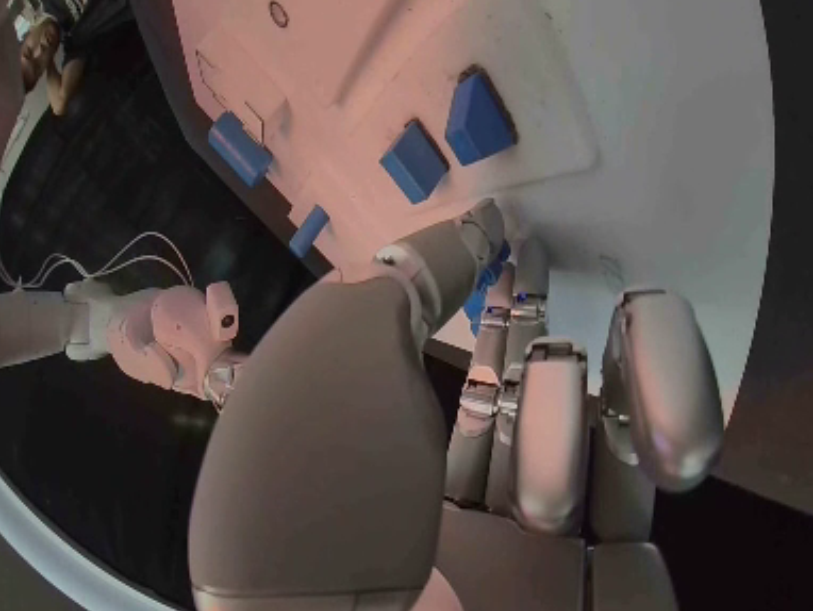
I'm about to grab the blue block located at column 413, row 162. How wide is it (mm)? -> Approximately 20 millimetres
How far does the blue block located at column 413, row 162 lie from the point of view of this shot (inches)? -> Approximately 4 inches
